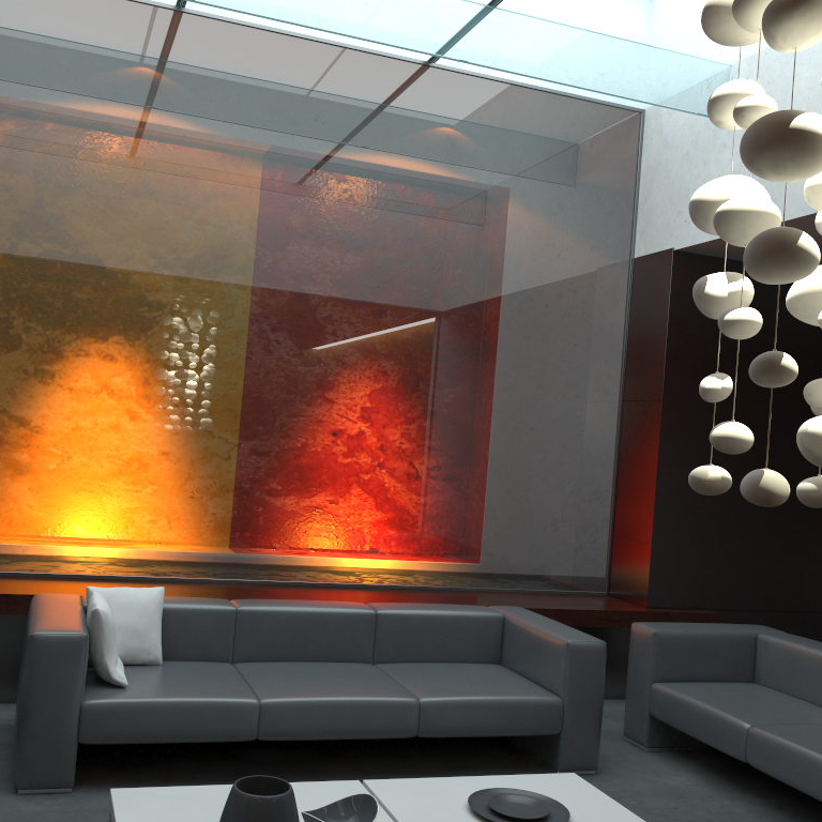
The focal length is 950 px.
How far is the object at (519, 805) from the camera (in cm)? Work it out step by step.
Edges: (488, 804), (549, 810)
True size ≈ 24.1 cm
Size in pixels = √((549 - 488)² + (810 - 804)²) = 61 px
Depth = focal length × true size / size in pixels = 950 × 24.1 / 61 = 375.3 cm
